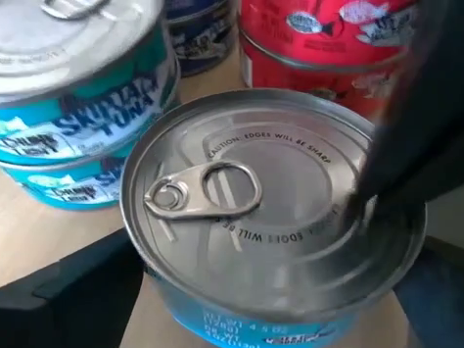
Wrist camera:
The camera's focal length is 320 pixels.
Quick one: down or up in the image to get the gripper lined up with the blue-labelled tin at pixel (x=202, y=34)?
up
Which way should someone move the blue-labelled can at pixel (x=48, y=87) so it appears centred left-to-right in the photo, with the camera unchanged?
right
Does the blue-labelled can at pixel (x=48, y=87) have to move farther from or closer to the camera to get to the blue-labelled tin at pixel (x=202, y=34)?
farther
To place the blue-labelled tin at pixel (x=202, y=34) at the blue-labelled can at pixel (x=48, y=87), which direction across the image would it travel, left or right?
left
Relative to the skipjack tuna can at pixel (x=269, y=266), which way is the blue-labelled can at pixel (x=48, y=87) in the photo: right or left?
left
